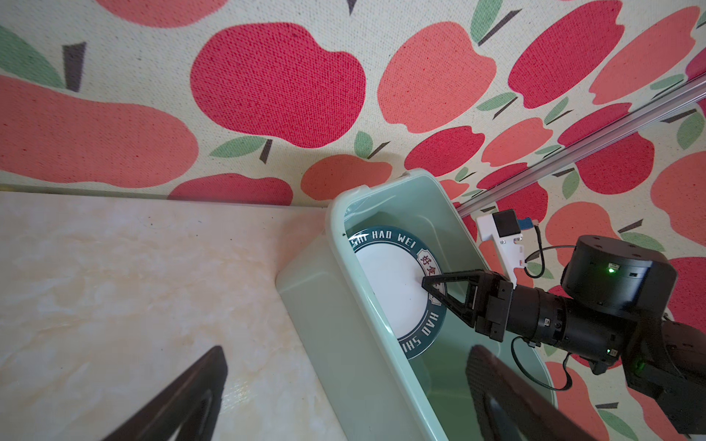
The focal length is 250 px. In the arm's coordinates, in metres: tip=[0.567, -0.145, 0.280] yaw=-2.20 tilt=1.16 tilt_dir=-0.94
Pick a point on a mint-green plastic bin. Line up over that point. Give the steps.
Mint-green plastic bin: pixel (346, 352)
Spot straight below the gripper: (207, 385)
Gap right in the image: about 0.118 m
Gap up in the image: about 0.027 m
Image right, in the arm's axes = (cos(yaw), sin(yaw)) = (cos(-2.20), sin(-2.20)) = (-0.589, -0.808)
Image up, in the arm's axes = (-sin(yaw), cos(yaw)) = (0.808, -0.589)
Move = gap right * image right + gap up * image up = 0.118 * (-0.589, -0.808) + 0.027 * (0.808, -0.589) = (-0.048, -0.111) m
New position = tip + move = (0.567, -0.145) + (-0.048, -0.111) = (0.519, -0.256) m
Distance to move = sqrt((-0.048)^2 + (-0.111)^2) = 0.121 m
Lined up already (within 0.02 m)? 0.121 >= 0.02, so no
